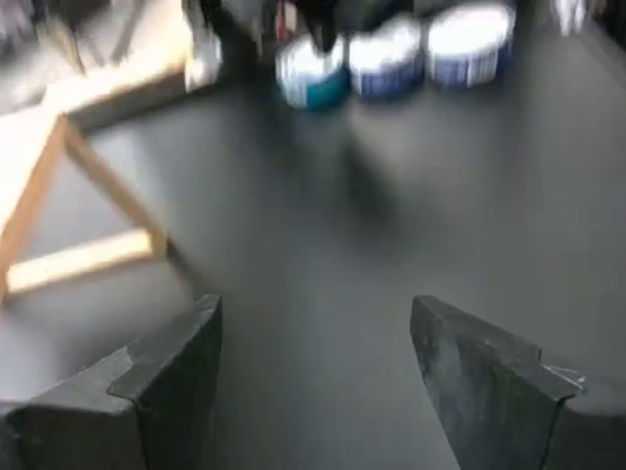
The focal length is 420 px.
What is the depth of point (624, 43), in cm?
54.1
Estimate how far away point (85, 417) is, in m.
0.04
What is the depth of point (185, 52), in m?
0.67
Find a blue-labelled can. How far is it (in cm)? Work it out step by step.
Position in the image: (312, 73)
Edge pixels: (277, 72), (347, 72)
Size in the image = 347 − 277 = 70 px
True size ≈ 8.4 cm
Depth = focal length × true size / size in the image = 420 × 8.4 / 70 = 50.4 cm
